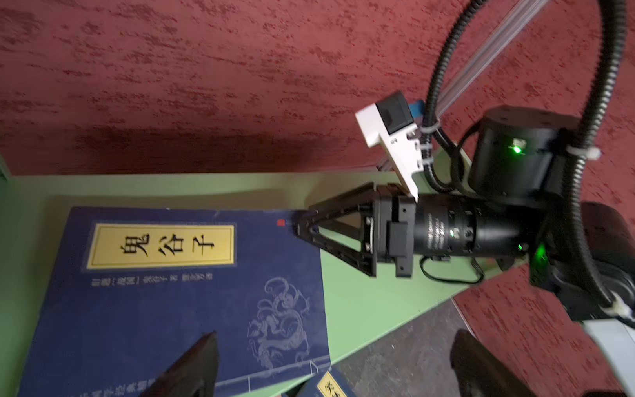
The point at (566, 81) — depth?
21.3 inches

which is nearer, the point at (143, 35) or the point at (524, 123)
the point at (524, 123)

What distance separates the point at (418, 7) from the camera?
17.9 inches

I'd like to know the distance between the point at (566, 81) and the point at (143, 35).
31.0 inches

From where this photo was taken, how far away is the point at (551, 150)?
6.9 inches

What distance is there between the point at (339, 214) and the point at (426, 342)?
22.1 inches

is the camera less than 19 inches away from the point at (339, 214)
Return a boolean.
true

